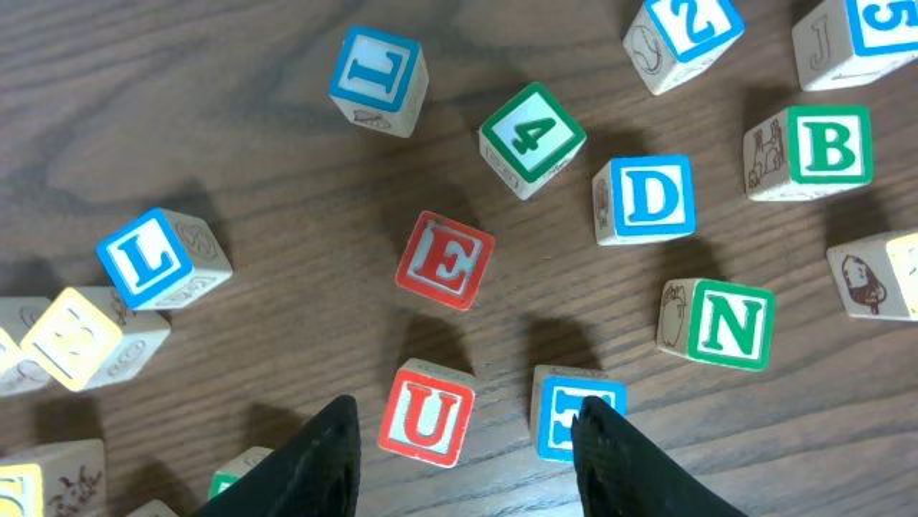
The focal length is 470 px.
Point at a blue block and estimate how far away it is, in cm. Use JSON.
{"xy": [148, 264], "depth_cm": 17.8}
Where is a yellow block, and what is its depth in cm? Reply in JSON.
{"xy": [72, 338], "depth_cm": 17.7}
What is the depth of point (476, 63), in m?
0.211
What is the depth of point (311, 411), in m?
0.202
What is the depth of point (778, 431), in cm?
19.4
